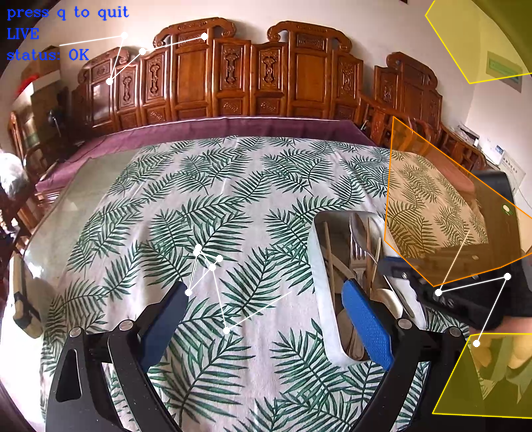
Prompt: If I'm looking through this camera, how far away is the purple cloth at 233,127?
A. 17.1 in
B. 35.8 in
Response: B. 35.8 in

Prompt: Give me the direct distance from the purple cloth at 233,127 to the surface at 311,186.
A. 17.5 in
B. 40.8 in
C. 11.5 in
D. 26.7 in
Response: D. 26.7 in

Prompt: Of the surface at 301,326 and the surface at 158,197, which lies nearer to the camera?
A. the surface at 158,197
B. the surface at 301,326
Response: B. the surface at 301,326

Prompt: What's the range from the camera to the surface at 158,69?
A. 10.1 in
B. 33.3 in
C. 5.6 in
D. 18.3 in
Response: B. 33.3 in

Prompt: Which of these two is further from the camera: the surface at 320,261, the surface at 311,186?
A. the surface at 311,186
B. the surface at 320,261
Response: A. the surface at 311,186

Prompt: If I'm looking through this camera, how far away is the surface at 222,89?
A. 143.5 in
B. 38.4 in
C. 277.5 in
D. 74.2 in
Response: B. 38.4 in

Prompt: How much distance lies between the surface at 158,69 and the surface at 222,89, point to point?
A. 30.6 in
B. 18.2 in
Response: B. 18.2 in

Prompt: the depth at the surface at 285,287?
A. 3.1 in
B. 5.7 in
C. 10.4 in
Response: C. 10.4 in

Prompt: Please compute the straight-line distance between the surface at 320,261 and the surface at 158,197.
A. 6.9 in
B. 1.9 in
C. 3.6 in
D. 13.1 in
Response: D. 13.1 in

